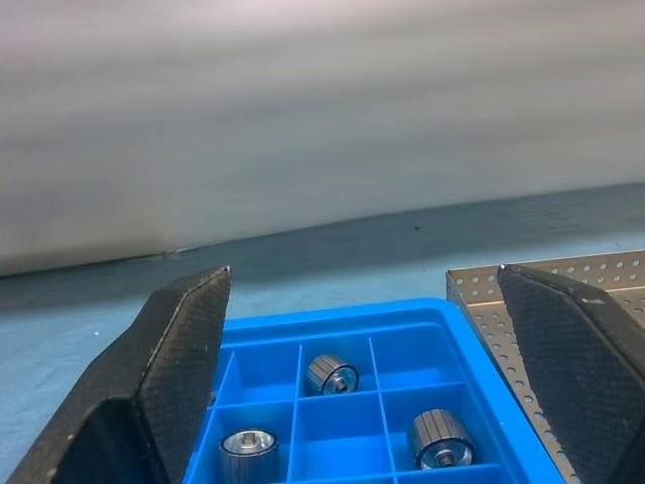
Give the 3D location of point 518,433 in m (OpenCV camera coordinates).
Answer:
(0.092, 0.089, 0.186)

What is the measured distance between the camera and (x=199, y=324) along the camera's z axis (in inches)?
3.18

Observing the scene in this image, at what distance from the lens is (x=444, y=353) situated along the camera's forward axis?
26.9cm

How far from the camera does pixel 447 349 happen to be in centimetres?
26.6

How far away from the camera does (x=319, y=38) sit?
513 mm

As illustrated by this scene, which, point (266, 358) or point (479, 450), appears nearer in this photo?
point (479, 450)

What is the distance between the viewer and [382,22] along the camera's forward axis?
1.672 feet

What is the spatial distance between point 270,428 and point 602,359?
0.222 m

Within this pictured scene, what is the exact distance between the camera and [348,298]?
0.441 metres

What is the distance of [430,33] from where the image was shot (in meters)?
0.520

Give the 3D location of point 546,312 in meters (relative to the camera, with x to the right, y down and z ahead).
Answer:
(0.046, 0.014, 0.082)

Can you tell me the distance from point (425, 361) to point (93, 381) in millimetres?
257

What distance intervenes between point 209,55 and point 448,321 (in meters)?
0.450

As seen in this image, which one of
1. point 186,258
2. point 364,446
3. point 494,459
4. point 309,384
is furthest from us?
point 186,258

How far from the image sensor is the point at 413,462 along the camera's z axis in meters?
0.221

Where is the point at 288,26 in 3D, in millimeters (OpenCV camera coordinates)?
(-44, -279, 504)

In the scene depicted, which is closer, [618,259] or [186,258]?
[618,259]

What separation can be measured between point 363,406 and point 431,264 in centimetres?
28.1

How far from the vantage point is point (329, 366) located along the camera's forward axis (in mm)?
280

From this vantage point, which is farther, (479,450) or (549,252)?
(549,252)

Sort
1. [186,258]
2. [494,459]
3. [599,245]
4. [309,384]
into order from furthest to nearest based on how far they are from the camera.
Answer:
[186,258]
[599,245]
[309,384]
[494,459]

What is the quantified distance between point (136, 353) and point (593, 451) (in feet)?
0.262

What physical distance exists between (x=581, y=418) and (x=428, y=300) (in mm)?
224
